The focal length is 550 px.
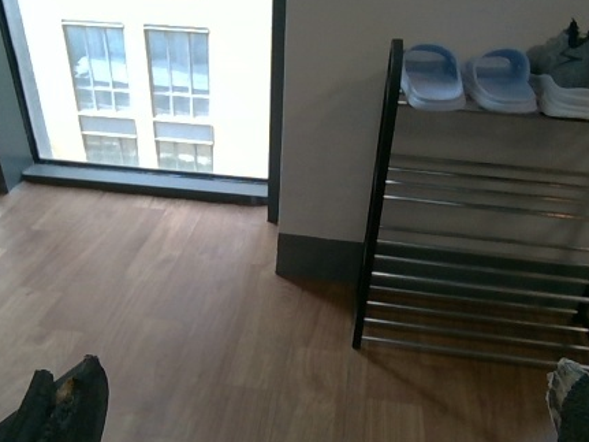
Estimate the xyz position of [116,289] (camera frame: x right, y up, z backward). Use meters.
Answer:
(-0.401, -0.154, -1.209)

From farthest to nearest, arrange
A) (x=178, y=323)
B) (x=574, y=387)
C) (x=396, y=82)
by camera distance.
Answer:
(x=178, y=323), (x=396, y=82), (x=574, y=387)

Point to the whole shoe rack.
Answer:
[507, 260]

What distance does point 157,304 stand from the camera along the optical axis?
3.831 feet

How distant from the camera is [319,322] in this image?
112.5cm

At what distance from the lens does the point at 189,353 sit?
103.8cm

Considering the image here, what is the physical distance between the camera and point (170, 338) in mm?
1072

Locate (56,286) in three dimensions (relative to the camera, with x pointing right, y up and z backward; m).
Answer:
(-0.543, -0.150, -1.216)

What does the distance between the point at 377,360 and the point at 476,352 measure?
195 mm

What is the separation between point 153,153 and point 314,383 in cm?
97.5

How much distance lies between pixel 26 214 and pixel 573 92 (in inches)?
53.09

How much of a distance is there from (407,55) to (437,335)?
538 millimetres

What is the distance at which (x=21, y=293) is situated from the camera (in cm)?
119.0

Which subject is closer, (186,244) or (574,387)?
(574,387)

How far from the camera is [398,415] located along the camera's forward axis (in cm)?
92.0

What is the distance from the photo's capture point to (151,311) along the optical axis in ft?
3.754

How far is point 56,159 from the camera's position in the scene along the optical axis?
1.720 m

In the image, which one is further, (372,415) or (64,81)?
(64,81)
